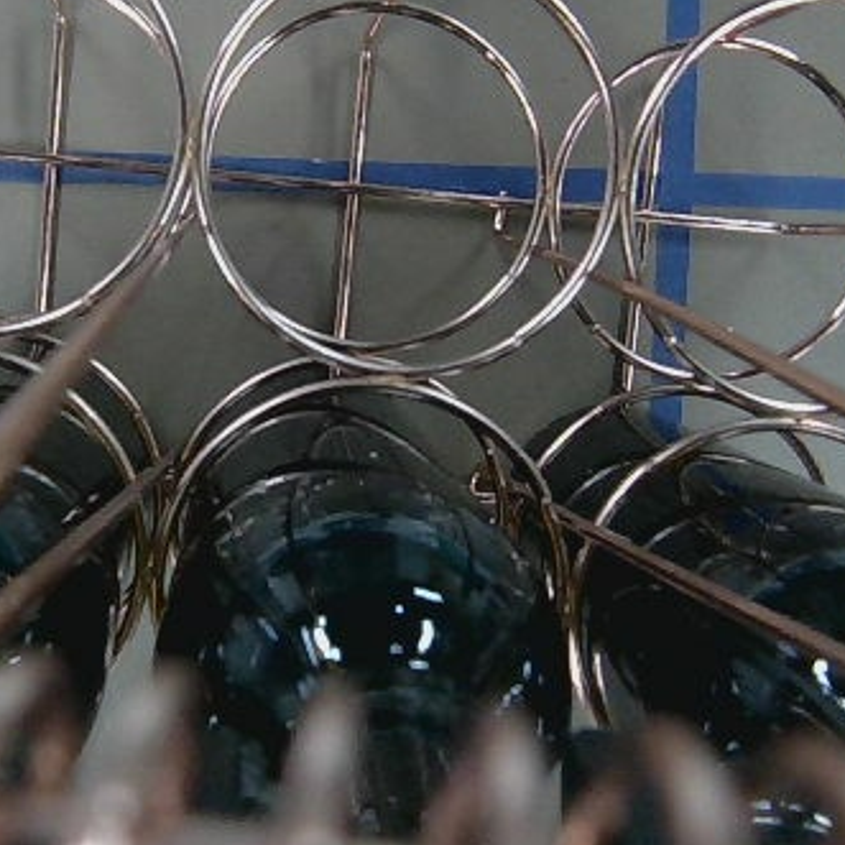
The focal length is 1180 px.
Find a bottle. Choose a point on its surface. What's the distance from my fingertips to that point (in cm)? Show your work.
Where the fingertips would meet: at (401, 798), depth ≈ 16.0 cm
Bottle: at (338, 555), depth ≈ 18.9 cm
Forward = object depth − fingertip depth = 18.9 − 16.0 = 2.9 cm
Right of the fingertips ≈ -0.8 cm
Down from the fingertips ≈ -2.8 cm
Distance = √(forward² + right² + down²) = √(2.9² + (-0.8)² + (-2.8)²) = 4.1 cm
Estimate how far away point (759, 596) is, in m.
0.202
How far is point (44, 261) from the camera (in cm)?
34.1
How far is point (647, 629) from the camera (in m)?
0.225
